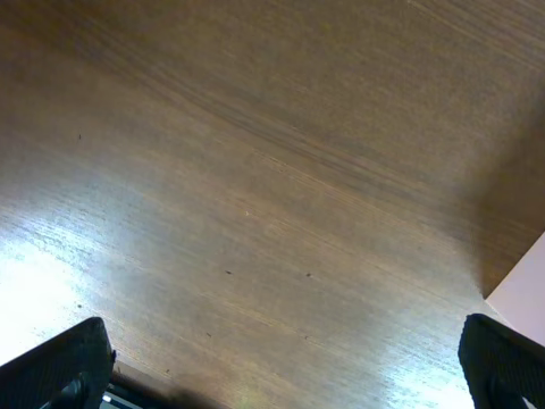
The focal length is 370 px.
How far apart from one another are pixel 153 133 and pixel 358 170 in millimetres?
209

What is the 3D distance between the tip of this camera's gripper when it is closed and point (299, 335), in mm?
323

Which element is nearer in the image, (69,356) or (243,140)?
(69,356)

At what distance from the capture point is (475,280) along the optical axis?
363mm

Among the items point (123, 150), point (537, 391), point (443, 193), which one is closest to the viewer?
point (537, 391)

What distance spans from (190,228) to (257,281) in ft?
0.29

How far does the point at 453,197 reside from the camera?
13.83 inches

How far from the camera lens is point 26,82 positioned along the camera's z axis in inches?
15.21

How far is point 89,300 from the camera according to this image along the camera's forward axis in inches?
16.65

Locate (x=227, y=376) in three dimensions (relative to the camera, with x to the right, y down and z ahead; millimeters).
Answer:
(-50, 195, 419)

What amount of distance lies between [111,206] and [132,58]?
15.2cm

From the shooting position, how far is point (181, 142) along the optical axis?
377mm

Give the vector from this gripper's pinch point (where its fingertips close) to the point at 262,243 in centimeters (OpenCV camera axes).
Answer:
(-1.3, 0.7, 29.0)

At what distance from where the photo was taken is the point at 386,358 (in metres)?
0.39

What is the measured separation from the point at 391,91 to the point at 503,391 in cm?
30.8

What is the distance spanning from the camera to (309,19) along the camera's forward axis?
1.117ft

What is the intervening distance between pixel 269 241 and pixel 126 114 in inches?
7.64

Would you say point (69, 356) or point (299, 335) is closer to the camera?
point (69, 356)

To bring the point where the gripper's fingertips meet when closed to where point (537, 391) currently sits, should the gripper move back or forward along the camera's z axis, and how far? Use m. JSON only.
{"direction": "back", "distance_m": 0.030}

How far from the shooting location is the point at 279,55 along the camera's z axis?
0.35 meters

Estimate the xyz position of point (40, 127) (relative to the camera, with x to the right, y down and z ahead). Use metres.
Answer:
(-0.242, -0.080, 0.393)

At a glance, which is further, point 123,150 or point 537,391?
point 123,150

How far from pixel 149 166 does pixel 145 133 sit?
33mm

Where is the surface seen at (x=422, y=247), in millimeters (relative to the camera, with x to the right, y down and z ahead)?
(152, 43, 364)

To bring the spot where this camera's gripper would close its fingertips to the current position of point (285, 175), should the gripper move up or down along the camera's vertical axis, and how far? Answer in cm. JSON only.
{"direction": "up", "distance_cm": 6.3}

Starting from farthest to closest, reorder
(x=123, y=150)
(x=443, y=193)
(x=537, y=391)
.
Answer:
1. (x=123, y=150)
2. (x=443, y=193)
3. (x=537, y=391)

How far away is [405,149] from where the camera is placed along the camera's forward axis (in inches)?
13.76
